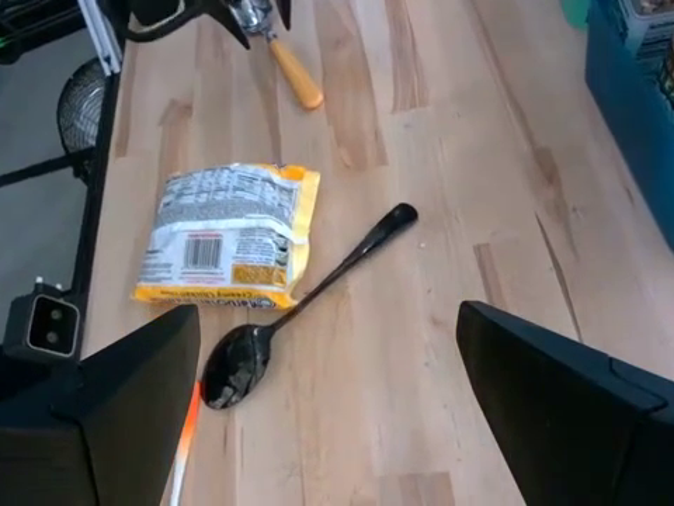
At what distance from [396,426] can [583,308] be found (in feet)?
0.435

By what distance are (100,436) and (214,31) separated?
1.696ft

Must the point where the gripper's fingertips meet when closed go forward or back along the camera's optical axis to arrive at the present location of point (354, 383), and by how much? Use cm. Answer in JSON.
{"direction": "forward", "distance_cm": 19.0}

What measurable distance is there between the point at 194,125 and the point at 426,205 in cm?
24.2

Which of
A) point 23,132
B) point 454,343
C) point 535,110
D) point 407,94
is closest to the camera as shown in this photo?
point 454,343

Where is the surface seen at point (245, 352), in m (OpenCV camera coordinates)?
(-0.064, 0.068, 0.312)

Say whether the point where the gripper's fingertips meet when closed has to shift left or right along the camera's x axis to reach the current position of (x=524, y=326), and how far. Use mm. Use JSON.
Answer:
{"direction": "right", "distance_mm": 37}

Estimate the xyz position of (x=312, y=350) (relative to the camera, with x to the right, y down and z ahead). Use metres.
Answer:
(-0.018, 0.067, 0.315)

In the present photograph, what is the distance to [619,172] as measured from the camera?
31.5 cm

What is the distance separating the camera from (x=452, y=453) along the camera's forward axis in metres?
0.271

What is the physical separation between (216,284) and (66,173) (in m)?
1.763

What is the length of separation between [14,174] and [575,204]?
2.162 metres

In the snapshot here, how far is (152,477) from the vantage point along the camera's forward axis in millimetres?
78

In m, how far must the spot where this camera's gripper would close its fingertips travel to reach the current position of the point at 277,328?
0.211

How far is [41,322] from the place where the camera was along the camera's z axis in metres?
0.328

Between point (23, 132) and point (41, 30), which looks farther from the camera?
point (23, 132)

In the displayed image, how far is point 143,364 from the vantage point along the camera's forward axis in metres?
0.073

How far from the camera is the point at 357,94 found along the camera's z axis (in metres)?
0.399

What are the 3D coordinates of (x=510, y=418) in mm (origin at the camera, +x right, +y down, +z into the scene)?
(35, 34, 97)

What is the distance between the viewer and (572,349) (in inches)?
3.38

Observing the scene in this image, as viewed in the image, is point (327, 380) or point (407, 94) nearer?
point (327, 380)

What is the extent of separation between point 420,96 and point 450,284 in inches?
6.49

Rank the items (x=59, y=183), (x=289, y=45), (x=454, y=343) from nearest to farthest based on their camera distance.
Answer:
(x=454, y=343), (x=289, y=45), (x=59, y=183)

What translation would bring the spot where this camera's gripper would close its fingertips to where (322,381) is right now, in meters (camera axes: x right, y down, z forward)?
(-0.011, 0.068, 0.195)

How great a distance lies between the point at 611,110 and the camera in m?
0.318

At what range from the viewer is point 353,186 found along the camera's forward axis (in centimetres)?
36.1
